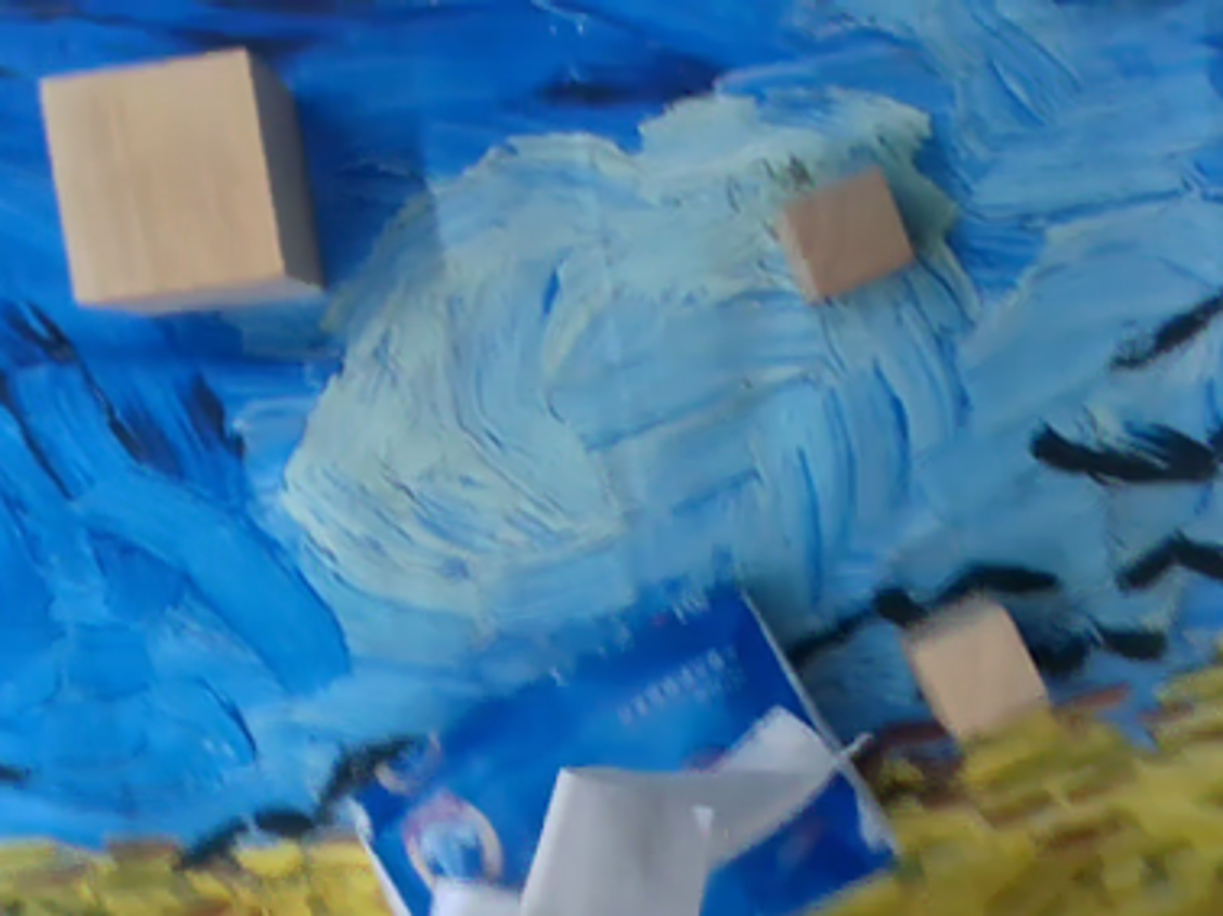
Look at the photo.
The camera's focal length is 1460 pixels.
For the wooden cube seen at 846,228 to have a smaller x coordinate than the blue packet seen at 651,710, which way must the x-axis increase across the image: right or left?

Left

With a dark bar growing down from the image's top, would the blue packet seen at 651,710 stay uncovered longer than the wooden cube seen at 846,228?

Yes

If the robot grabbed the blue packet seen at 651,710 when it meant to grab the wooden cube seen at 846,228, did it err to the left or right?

Left

